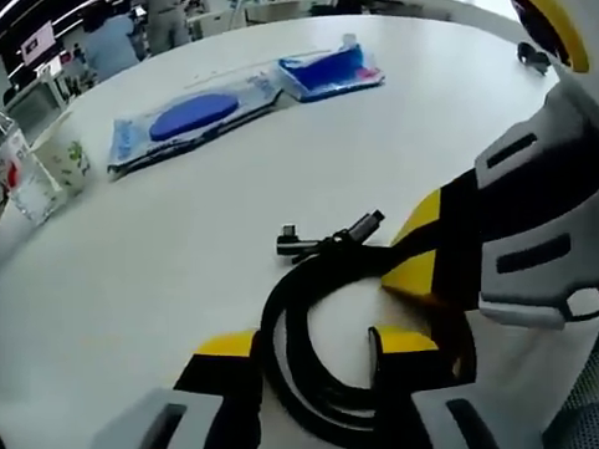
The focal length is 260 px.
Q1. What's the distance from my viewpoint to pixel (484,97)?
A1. ~29.6 centimeters.

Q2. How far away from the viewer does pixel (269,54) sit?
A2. ~45.0 centimeters.

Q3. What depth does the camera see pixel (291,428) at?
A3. ~9.7 centimeters.

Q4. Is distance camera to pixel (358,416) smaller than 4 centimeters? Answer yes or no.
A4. No.

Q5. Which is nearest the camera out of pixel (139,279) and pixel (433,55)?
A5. Pixel (139,279).

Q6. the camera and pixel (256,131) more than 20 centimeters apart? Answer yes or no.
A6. Yes.

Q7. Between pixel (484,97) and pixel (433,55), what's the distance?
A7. ~21.9 centimeters.

